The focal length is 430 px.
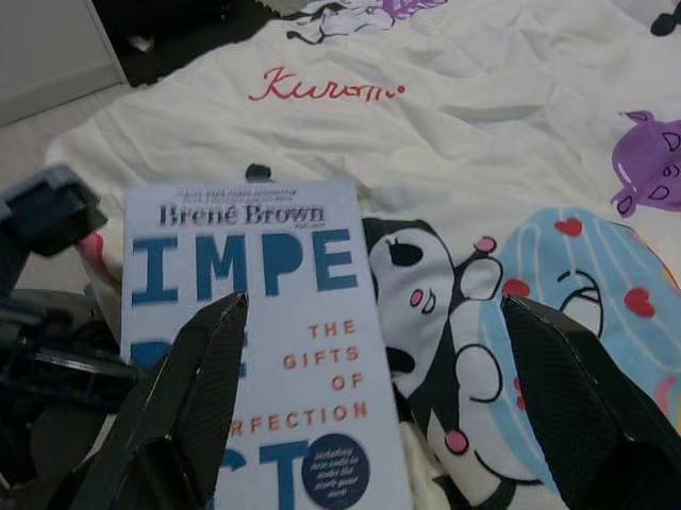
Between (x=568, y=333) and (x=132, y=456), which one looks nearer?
(x=132, y=456)

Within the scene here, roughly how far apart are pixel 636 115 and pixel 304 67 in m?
0.28

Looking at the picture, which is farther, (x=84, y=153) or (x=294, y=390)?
(x=84, y=153)

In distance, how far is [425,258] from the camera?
0.760ft

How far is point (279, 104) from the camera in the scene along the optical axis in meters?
0.37

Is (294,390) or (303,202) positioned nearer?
(294,390)

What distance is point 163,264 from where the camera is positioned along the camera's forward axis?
250 mm

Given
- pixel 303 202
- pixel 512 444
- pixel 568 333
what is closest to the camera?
pixel 568 333

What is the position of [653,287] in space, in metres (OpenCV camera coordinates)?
(0.153, 0.018, 0.212)

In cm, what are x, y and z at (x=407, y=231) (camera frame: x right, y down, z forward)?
(3.7, -1.1, 24.6)

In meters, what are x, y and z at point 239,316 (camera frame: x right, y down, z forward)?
(-0.025, 0.016, 0.107)

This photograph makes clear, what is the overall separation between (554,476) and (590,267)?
6.39 inches

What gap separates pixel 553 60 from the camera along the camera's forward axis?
14.93 inches

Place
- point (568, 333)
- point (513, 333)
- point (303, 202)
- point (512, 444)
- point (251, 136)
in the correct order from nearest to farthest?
point (568, 333) < point (513, 333) < point (512, 444) < point (303, 202) < point (251, 136)

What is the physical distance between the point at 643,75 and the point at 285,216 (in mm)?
321

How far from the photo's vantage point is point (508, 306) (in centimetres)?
11.0

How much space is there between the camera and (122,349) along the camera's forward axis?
222 millimetres

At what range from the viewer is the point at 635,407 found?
0.07 meters

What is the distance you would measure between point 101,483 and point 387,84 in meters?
0.37

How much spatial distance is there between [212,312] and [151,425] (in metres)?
0.03

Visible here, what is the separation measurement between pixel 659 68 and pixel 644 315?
26.6 cm

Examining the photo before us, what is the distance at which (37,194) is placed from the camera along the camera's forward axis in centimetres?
19.9

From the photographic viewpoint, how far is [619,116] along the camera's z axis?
1.083ft
